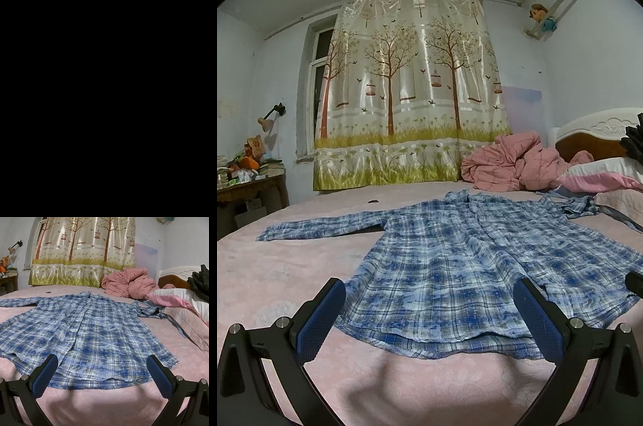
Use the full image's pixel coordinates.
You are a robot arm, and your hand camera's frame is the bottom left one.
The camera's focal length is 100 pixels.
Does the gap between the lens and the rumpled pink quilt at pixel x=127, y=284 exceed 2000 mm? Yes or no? No.
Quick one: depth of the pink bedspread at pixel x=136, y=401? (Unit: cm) 13.5 cm.
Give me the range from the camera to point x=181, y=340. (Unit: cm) 34.3 cm.
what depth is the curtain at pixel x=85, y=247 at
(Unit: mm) 1149 mm.
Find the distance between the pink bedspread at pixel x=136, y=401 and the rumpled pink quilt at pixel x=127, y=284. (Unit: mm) 1108 mm.
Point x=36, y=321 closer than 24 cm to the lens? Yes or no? No.
